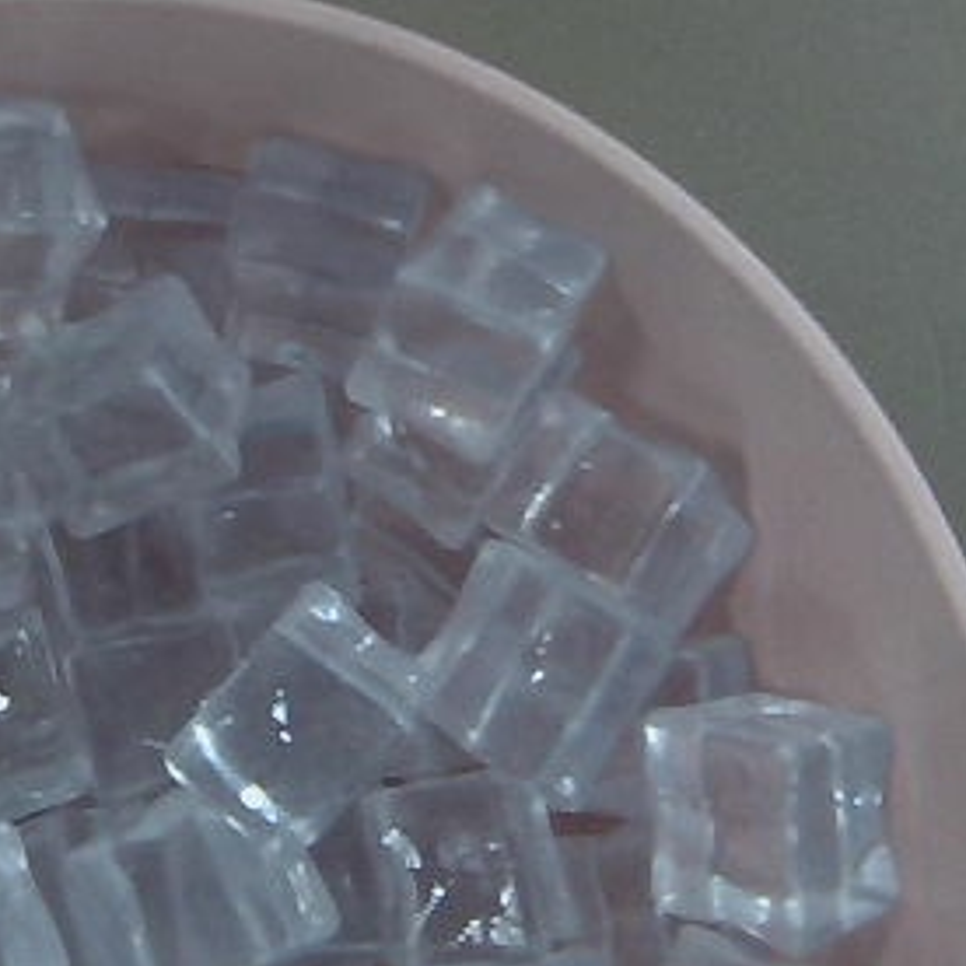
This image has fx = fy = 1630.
Please work out how wide the ice at [768, 782] is. [centimetres] Tell me briefly.

Approximately 2.6 cm.

Range to the ice at [768, 782] (centimetres)? Tell me briefly.

Approximately 18.8 cm.

